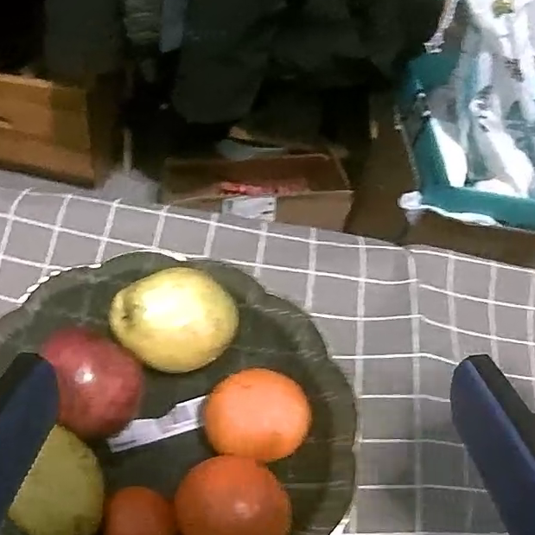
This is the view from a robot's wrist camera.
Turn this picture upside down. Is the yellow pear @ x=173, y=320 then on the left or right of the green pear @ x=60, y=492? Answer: left
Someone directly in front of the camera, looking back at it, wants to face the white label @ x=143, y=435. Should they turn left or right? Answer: right
